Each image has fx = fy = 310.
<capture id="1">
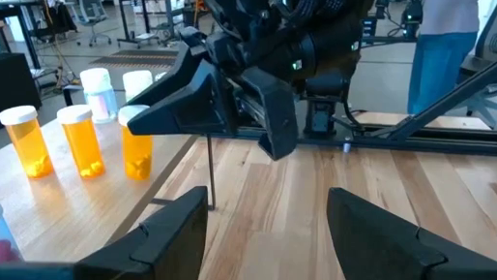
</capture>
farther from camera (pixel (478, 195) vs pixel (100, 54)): pixel (100, 54)
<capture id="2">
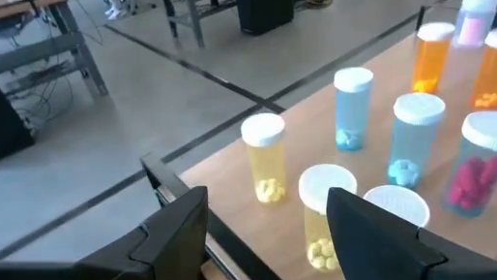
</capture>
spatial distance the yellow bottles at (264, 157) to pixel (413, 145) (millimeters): 97
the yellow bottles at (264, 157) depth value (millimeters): 199
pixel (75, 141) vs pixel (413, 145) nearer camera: pixel (413, 145)
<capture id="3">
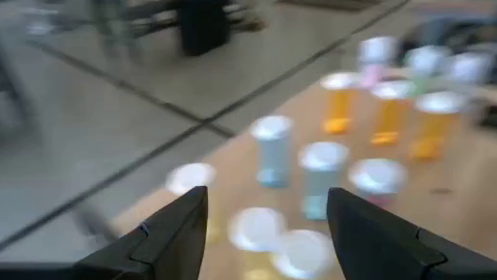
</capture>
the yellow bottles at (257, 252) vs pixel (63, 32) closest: yellow bottles at (257, 252)
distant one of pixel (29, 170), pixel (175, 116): pixel (175, 116)
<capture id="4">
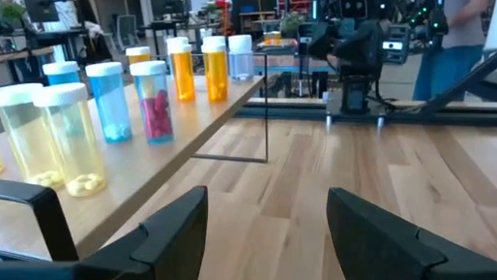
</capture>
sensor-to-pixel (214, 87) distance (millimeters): 364
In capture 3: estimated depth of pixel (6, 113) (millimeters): 2495
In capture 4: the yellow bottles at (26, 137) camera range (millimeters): 182
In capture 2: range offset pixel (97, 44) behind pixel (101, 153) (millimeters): 1670
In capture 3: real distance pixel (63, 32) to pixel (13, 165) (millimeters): 2900
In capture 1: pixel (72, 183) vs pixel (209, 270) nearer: pixel (72, 183)
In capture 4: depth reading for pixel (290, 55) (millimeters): 1728
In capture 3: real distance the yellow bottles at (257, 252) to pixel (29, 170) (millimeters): 2226
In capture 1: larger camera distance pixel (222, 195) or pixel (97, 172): pixel (222, 195)
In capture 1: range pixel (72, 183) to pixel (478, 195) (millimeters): 548
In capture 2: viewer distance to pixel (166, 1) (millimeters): 3414
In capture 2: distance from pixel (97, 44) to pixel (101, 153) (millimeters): 2229
